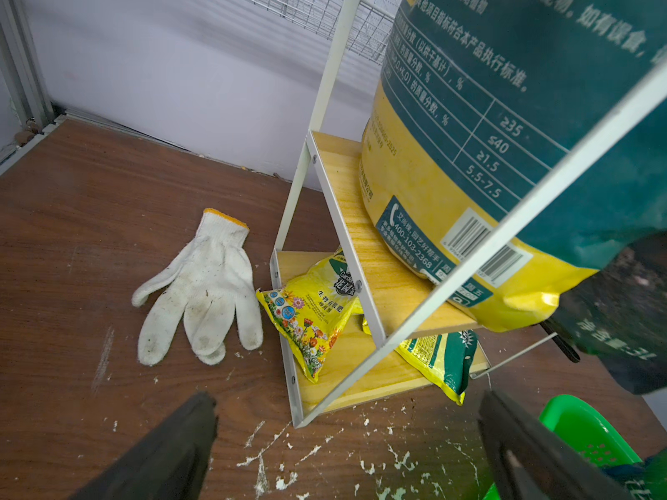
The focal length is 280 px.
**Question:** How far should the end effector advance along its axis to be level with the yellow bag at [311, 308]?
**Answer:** 194 millimeters

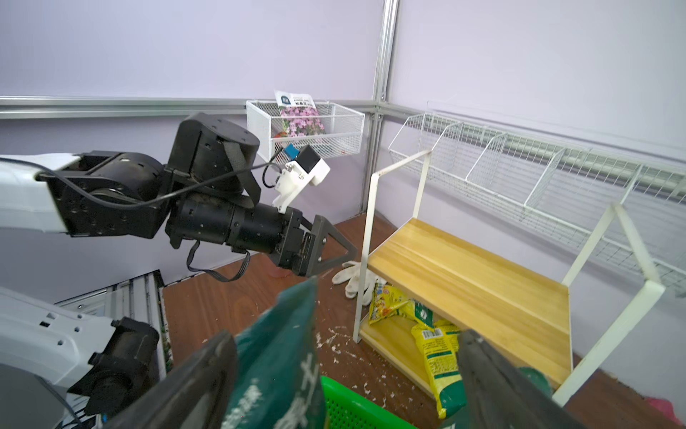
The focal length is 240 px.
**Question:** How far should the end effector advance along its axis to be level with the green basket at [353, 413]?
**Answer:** 123 millimeters

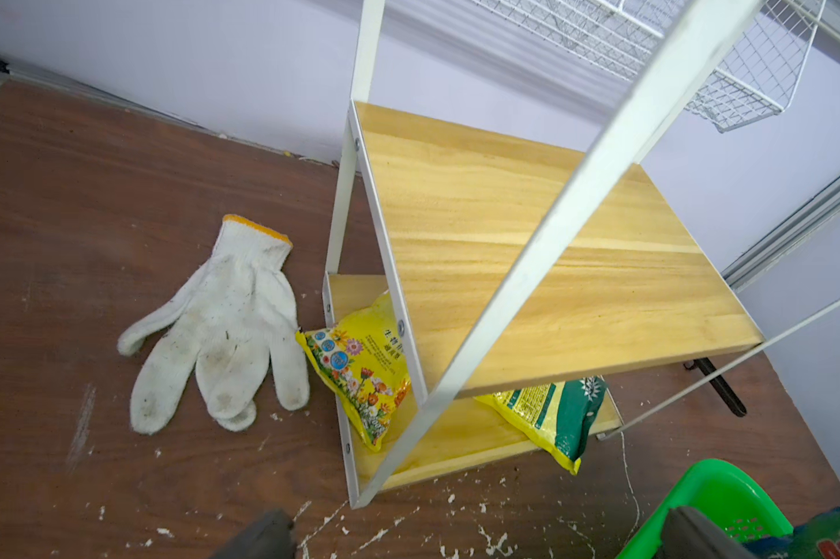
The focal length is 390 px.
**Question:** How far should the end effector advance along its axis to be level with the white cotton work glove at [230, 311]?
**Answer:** 241 millimeters

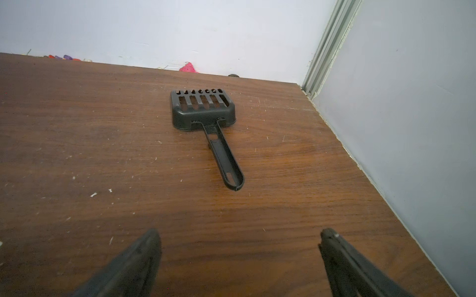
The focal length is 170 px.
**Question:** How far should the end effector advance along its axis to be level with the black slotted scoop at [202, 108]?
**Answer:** 181 millimeters

